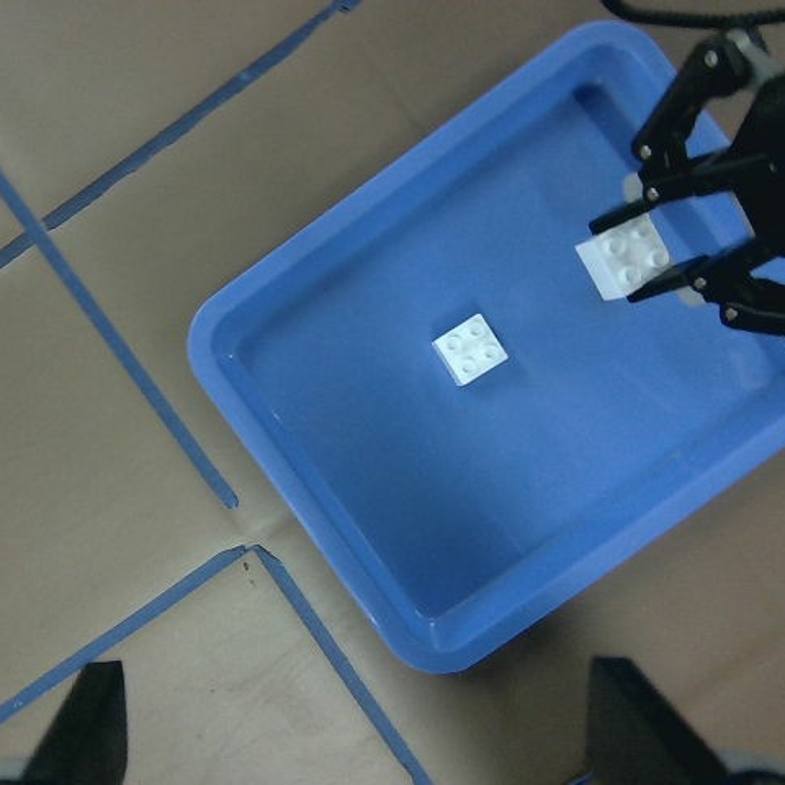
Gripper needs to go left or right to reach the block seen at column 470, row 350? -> Right
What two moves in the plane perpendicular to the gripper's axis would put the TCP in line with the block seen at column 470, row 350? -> Right: 9.4 cm, up: 5.2 cm
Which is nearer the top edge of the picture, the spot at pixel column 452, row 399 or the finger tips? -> The spot at pixel column 452, row 399
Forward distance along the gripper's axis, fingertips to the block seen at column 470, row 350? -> Approximately 32.4 cm
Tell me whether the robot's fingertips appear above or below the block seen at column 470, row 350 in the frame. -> Below
